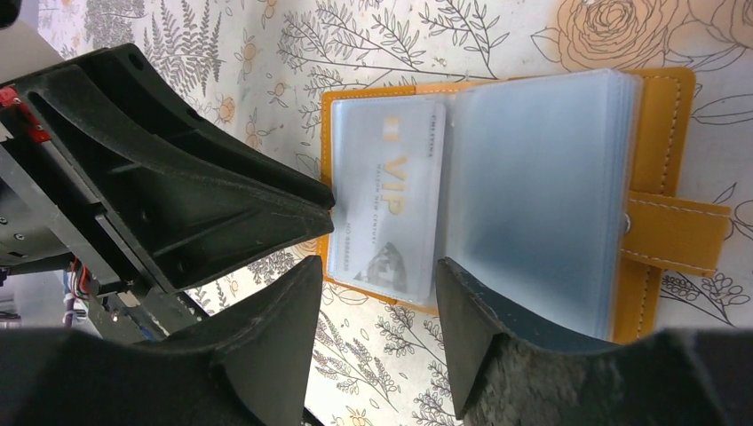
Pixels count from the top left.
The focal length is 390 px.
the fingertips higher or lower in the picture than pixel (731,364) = higher
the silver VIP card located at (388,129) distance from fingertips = 66 millimetres
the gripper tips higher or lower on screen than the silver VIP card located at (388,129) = lower
